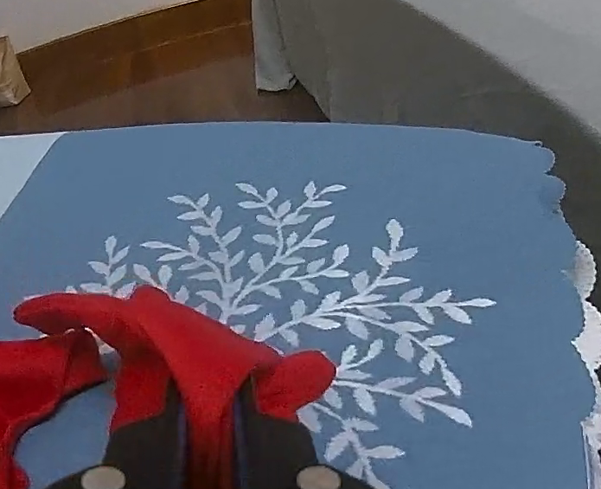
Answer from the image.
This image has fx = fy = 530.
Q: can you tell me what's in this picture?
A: a gripper with some red fabric around it is over a blue surface with a white leafy branch pattern, with a brown floor and something draped in grey behind.
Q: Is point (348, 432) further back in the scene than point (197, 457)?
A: Yes.
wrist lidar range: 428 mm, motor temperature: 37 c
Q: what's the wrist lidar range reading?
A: 428 mm
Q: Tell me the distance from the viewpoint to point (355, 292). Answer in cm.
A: Approximately 22.5 cm.
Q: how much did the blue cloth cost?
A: there's no way to tell its price from the photo.
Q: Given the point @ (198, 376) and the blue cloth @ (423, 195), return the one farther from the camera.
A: The blue cloth.
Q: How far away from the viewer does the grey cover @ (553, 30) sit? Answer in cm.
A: Approximately 54.3 cm.
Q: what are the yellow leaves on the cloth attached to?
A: the leaves are white, not yellow, and they're on white branches.
